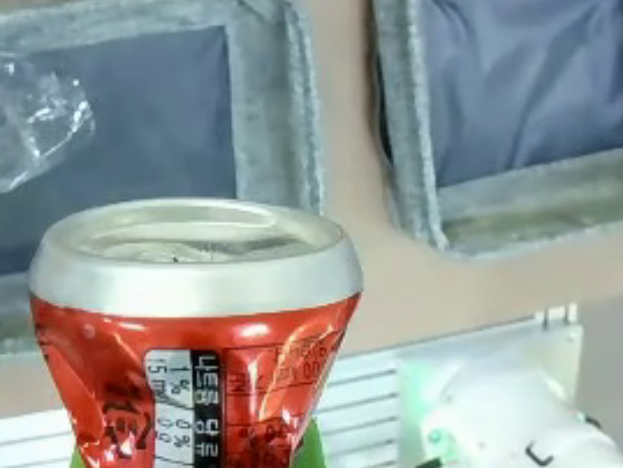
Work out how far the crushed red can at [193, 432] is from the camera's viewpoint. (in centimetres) 10.9
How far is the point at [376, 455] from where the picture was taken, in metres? 0.930
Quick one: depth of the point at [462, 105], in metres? 0.662
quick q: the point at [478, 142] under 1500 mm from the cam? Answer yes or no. Yes.
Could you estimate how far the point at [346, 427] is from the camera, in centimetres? 90.6
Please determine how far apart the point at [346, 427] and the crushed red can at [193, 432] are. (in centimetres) 82.0
